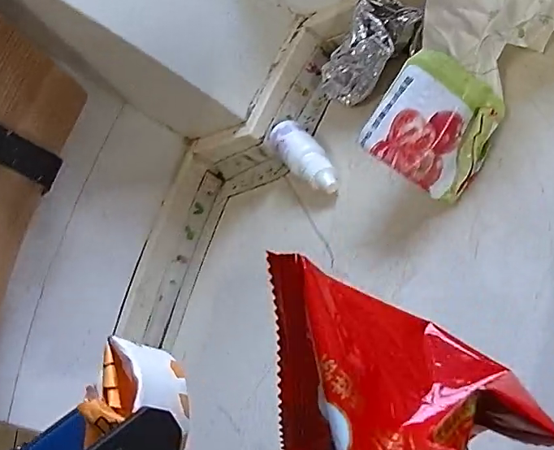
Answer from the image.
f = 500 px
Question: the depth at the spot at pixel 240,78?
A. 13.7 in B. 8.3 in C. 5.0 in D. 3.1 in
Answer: A.

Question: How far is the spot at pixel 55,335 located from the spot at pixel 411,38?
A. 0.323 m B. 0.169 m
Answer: A.

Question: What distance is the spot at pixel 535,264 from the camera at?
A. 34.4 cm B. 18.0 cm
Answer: B.

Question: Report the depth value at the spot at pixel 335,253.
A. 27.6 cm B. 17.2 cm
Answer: A.

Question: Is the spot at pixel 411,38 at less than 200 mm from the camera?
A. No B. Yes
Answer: A.

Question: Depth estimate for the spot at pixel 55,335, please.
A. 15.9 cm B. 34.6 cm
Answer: B.

